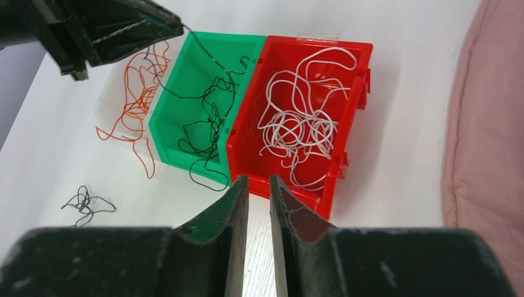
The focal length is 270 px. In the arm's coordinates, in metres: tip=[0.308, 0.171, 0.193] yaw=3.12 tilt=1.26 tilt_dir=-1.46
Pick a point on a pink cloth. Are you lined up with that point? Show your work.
Pink cloth: pixel (489, 123)
Going straight down, the gripper lands at: (317, 213)
Offset right in the picture ≈ 0.176 m
Offset up in the picture ≈ 0.076 m
Picture right, in the arm's axes = (cos(yaw), sin(yaw)) = (cos(3.12), sin(3.12)) = (-1.000, 0.022)
Picture up, in the arm's axes = (-sin(yaw), cos(yaw)) = (-0.022, -1.000)
Move = offset right · picture right + offset up · picture up = 0.176 · (-1.000, 0.022) + 0.076 · (-0.022, -1.000) = (-0.178, -0.072) m
Goal = tip + move = (0.308, 0.171) + (-0.178, -0.072) = (0.130, 0.099) m
Length of the move = √((-0.178)² + (-0.072)²) = 0.192 m
Lined up (within 0.02 m)? 0.192 ≥ 0.02, so no
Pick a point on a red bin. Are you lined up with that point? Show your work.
Red bin: pixel (321, 43)
Going straight down, the gripper lands at: (317, 213)
Offset right in the picture ≈ 0.031 m
Offset up in the picture ≈ 0.166 m
Picture right, in the arm's axes = (cos(yaw), sin(yaw)) = (cos(3.12), sin(3.12)) = (-1.000, 0.022)
Picture up, in the arm's axes = (-sin(yaw), cos(yaw)) = (-0.022, -1.000)
Move = offset right · picture right + offset up · picture up = 0.031 · (-1.000, 0.022) + 0.166 · (-0.022, -1.000) = (-0.035, -0.165) m
Goal = tip + move = (0.308, 0.171) + (-0.035, -0.165) = (0.273, 0.006) m
Length of the move = √((-0.035)² + (-0.165)²) = 0.169 m
Lined up (within 0.02 m)? 0.169 ≥ 0.02, so no
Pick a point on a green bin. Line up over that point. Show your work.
Green bin: pixel (162, 117)
Going straight down, the gripper lands at: (317, 213)
Offset right in the picture ≈ -0.178 m
Offset up in the picture ≈ 0.121 m
Picture right, in the arm's axes = (cos(yaw), sin(yaw)) = (cos(3.12), sin(3.12)) = (-1.000, 0.022)
Picture up, in the arm's axes = (-sin(yaw), cos(yaw)) = (-0.022, -1.000)
Move = offset right · picture right + offset up · picture up = -0.178 · (-1.000, 0.022) + 0.121 · (-0.022, -1.000) = (0.175, -0.125) m
Goal = tip + move = (0.308, 0.171) + (0.175, -0.125) = (0.483, 0.046) m
Length of the move = √(0.175² + (-0.125)²) = 0.215 m
Lined up to begin with (within 0.02 m)? 0.215 ≥ 0.02, so no
